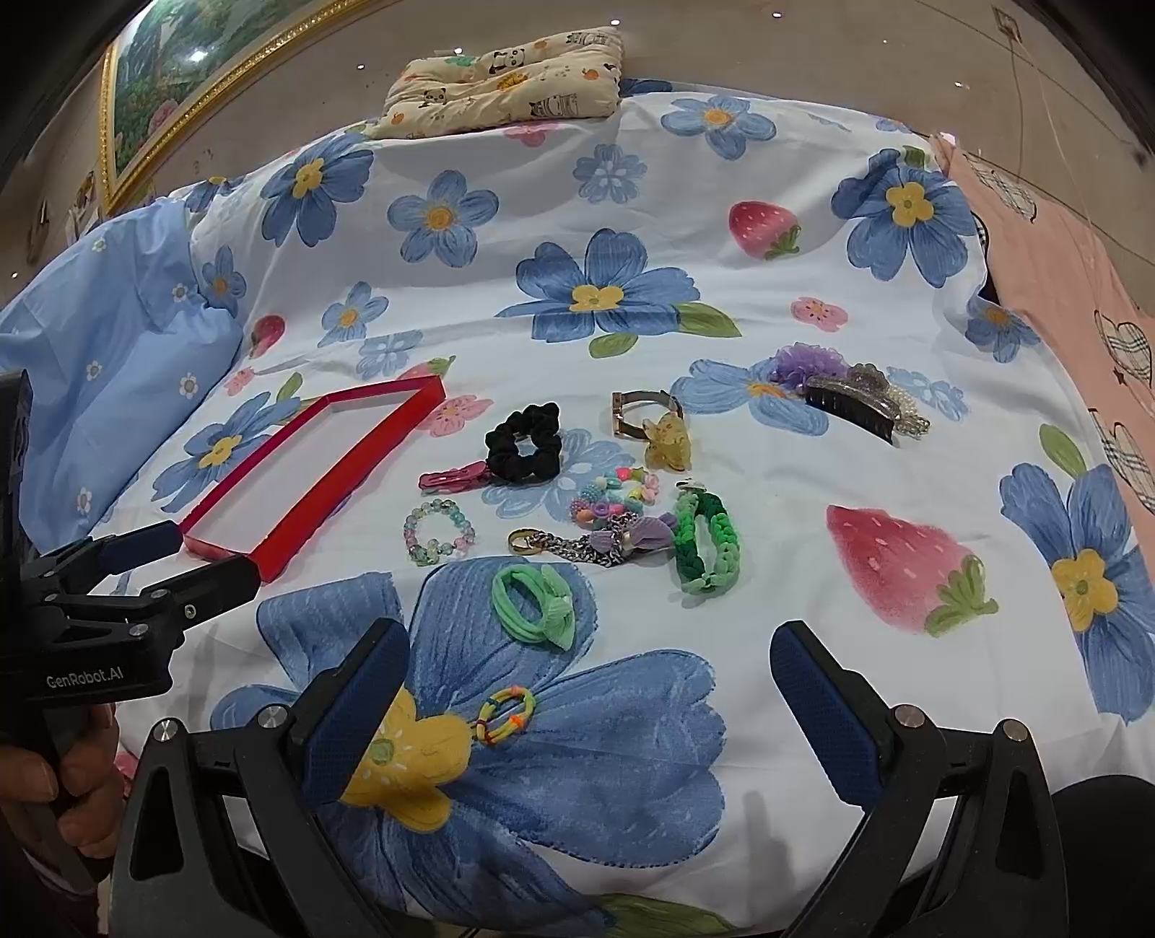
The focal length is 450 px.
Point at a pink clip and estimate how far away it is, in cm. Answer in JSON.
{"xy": [471, 477], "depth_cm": 32.6}
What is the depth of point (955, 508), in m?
0.235
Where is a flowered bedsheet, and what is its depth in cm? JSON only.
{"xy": [715, 249], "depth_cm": 57.8}
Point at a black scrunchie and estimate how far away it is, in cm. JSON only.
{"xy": [535, 421], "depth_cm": 35.1}
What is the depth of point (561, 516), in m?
0.292
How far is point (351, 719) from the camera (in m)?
0.077
